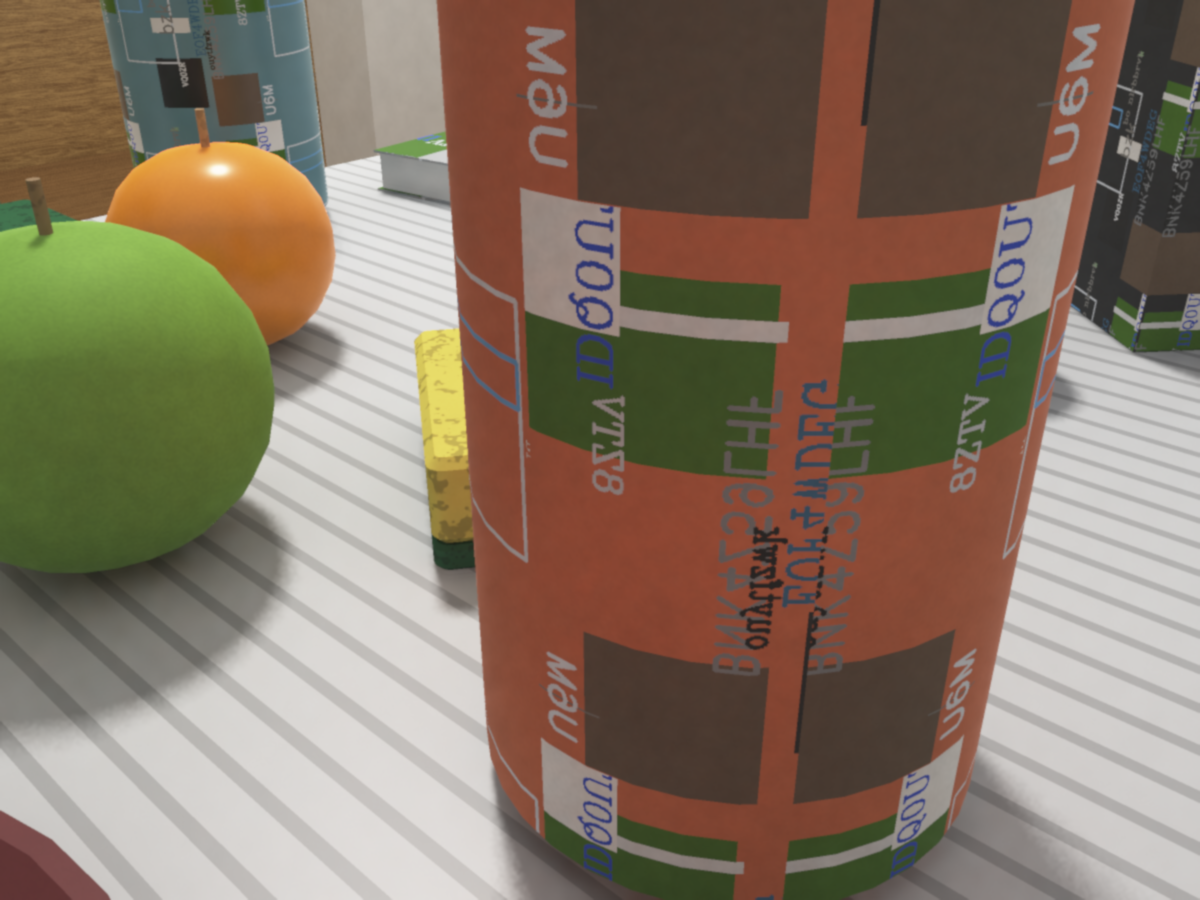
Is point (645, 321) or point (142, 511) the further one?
point (142, 511)

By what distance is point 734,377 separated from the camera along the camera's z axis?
0.355 feet

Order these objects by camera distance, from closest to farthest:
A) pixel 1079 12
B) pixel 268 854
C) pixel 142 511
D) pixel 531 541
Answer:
pixel 1079 12 → pixel 531 541 → pixel 268 854 → pixel 142 511

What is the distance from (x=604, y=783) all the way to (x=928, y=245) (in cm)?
7.9

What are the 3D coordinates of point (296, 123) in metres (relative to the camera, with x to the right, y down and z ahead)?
(-0.115, -0.124, 0.415)

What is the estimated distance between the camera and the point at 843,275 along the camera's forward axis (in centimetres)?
10.3

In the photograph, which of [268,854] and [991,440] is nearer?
[991,440]

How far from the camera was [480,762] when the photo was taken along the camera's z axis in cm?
17.6

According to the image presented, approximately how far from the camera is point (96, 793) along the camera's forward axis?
0.559 ft

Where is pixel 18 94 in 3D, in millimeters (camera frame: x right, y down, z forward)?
(-1809, -1106, 3401)

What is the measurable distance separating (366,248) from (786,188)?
336mm

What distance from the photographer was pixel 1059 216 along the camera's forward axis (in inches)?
4.36

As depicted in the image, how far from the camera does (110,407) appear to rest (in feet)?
0.621

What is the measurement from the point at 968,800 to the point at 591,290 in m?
0.108

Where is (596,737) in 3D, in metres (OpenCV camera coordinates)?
(0.000, 0.036, 0.137)

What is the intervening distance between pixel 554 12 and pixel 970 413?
58 mm

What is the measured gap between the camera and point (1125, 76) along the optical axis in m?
0.319

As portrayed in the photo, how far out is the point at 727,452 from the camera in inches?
4.42

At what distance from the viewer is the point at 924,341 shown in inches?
4.24

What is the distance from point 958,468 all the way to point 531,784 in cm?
7.4

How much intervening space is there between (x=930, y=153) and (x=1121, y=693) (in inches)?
5.11

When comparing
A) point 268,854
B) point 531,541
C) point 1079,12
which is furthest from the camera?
point 268,854
